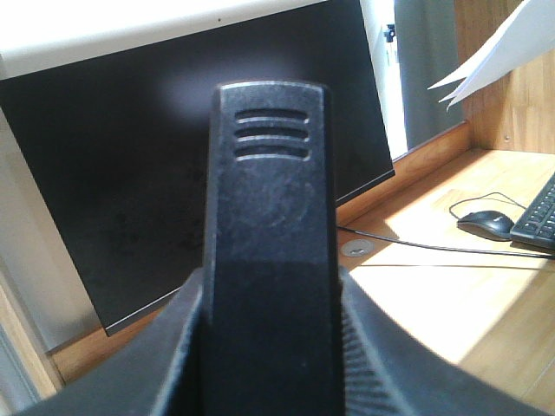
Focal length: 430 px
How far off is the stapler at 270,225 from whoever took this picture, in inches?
4 in

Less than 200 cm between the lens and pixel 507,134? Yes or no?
yes

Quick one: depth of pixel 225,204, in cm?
9 cm

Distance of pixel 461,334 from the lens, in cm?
57 cm

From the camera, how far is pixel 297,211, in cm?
9 cm

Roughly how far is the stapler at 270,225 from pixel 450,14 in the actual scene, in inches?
49 in

